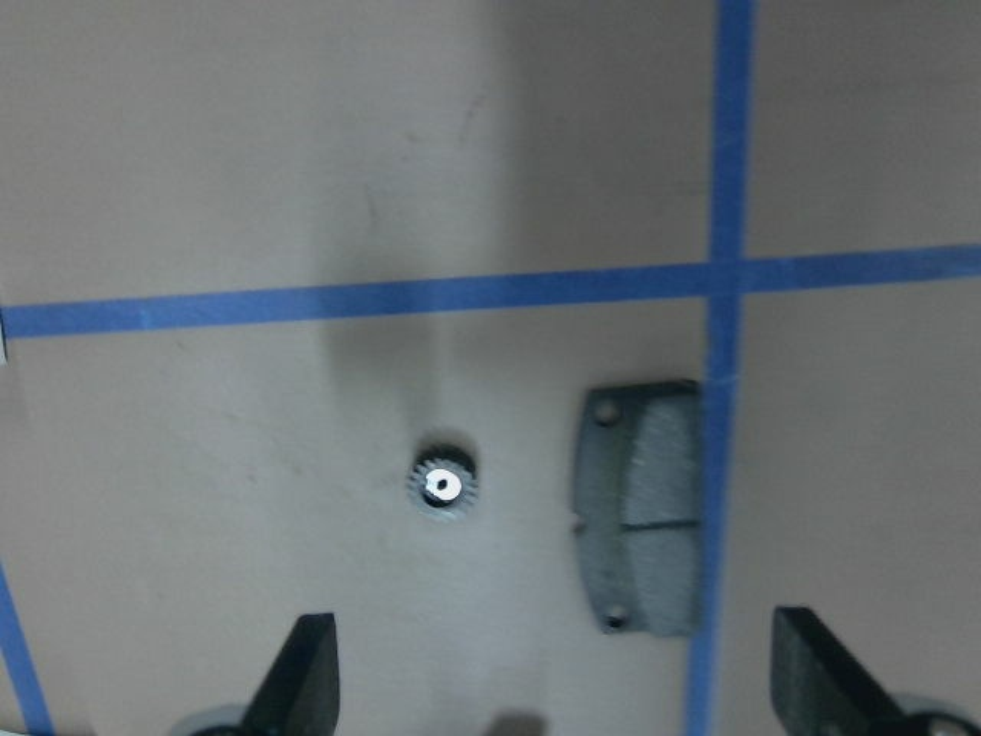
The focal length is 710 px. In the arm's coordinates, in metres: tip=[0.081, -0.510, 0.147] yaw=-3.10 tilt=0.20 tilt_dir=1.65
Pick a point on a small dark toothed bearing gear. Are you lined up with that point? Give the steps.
Small dark toothed bearing gear: pixel (445, 474)
Where the gripper would land: (529, 466)
Error right in the picture ≈ -0.028 m
Error up in the picture ≈ -0.002 m
Picture right, in the arm's axes = (cos(yaw), sin(yaw)) = (cos(-3.10), sin(-3.10)) = (-0.999, -0.042)
Picture up, in the arm's axes = (-sin(yaw), cos(yaw)) = (0.042, -0.999)
Move = error right × picture right + error up × picture up = -0.028 × (-0.999, -0.042) + (-0.002) × (0.042, -0.999) = (0.028, 0.003) m
Goal = tip + move = (0.081, -0.510) + (0.028, 0.003) = (0.109, -0.507) m
Length of the move = √(0.028² + 0.003²) = 0.028 m
Lined up (within 0.02 m)? 0.028 ≥ 0.02, so no
